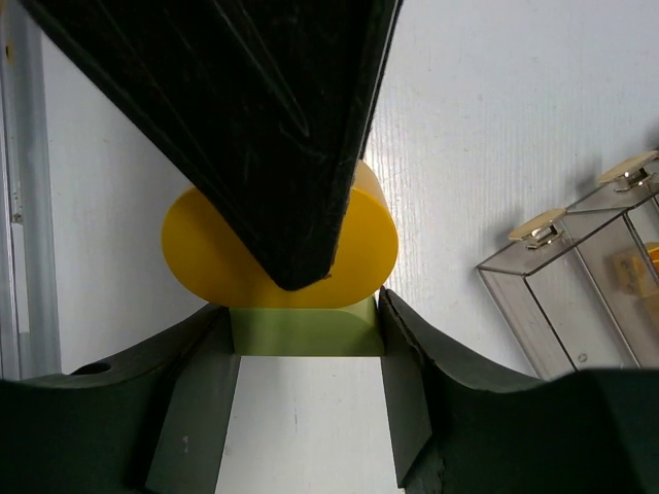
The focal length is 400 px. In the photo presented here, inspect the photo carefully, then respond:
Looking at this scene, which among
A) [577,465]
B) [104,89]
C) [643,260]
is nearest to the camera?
[577,465]

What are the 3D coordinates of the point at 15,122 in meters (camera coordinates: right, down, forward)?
(-0.207, -0.086, 0.263)

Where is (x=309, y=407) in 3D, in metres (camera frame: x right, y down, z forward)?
(-0.015, 0.112, 0.292)

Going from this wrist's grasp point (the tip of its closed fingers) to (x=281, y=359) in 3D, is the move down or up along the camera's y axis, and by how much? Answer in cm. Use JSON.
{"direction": "down", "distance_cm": 6.0}

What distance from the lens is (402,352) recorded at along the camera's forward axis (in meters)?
0.11

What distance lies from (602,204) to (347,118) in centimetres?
27.3

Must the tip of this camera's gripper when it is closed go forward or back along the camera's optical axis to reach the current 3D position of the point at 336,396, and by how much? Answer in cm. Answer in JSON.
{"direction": "forward", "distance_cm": 14.5}

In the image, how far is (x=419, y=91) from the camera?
29.6 cm

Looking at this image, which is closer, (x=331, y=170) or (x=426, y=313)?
(x=331, y=170)

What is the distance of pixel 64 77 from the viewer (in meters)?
0.27

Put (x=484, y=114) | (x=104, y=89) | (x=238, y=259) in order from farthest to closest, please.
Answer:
(x=484, y=114) > (x=238, y=259) > (x=104, y=89)

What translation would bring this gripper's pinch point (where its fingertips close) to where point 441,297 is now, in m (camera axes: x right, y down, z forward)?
(0.090, 0.017, 0.153)

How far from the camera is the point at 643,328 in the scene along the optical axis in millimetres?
315

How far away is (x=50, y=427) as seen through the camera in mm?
50

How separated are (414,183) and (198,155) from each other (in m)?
0.24

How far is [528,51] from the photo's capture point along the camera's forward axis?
1.002 ft

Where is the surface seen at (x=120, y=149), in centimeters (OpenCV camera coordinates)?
(-14.2, -7.0, 27.1)

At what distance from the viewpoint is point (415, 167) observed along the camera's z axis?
0.974 ft

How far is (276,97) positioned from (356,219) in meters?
0.04

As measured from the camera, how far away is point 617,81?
1.034ft

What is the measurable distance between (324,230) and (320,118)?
0.082 feet

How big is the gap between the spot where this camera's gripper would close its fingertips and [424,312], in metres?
0.17

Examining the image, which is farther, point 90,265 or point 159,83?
point 90,265

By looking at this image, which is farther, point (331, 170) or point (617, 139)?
point (617, 139)

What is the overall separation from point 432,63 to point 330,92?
10.17 inches

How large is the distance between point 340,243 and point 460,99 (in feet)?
0.79

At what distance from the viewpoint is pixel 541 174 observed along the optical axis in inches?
12.18
